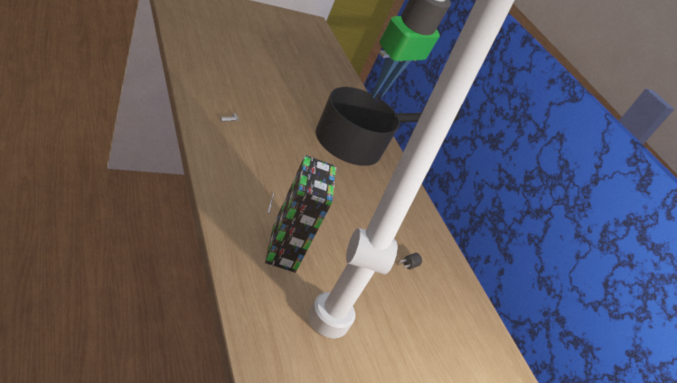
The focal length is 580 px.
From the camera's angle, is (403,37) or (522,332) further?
(522,332)

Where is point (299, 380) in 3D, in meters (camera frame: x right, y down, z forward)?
(-0.055, 0.270, 0.831)

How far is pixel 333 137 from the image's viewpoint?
50.02 inches

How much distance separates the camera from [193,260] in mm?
1845

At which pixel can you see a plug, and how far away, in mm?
(411, 261), 1086 mm

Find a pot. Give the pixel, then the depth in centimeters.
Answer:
(363, 115), 139.8 centimeters

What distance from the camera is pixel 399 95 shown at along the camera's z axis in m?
1.91

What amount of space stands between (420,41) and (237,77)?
0.55 metres

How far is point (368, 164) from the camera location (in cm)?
131.1

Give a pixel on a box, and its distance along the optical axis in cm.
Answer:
(301, 213), 90.1 cm

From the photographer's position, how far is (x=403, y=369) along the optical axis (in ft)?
3.01

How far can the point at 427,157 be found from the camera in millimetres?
751

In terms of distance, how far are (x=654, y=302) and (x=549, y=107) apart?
0.49 metres

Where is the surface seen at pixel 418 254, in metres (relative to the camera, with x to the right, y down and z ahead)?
(0.150, 0.119, 1.102)

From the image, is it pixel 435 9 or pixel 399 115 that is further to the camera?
pixel 399 115

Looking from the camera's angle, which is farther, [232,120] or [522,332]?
[522,332]

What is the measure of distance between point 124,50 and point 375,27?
112.6cm

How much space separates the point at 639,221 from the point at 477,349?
42.9 cm

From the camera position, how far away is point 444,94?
2.350 feet

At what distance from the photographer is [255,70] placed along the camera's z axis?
1432mm
